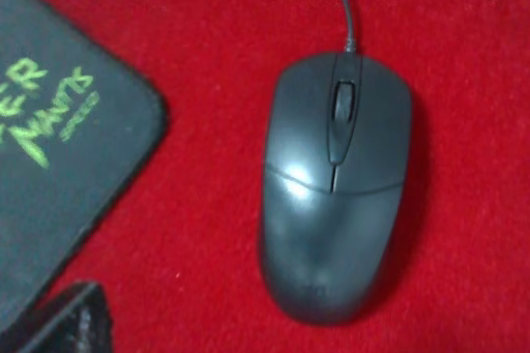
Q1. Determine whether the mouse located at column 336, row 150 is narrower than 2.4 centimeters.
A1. No

